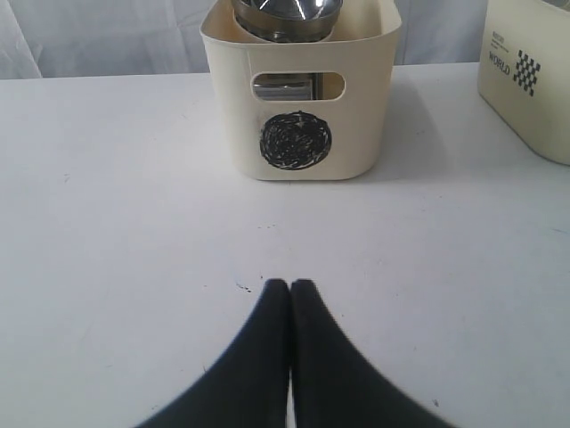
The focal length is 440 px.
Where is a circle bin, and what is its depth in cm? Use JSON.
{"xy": [325, 138], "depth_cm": 40.5}
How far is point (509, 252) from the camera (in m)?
0.351
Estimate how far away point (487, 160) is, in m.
0.462
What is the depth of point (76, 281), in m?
0.341
